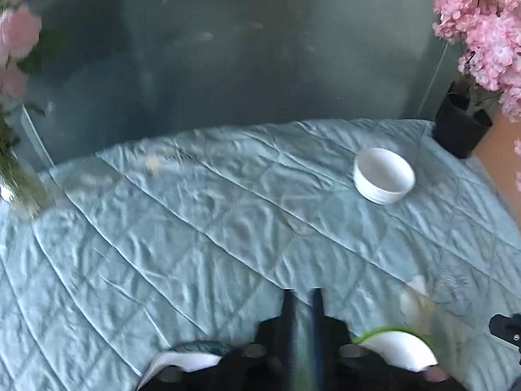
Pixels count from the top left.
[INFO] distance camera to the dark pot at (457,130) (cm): 51.1
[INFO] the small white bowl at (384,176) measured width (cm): 10.0
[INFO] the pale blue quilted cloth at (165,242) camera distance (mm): 355
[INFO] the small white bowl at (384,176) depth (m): 0.449
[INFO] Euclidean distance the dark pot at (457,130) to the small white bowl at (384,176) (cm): 25.1
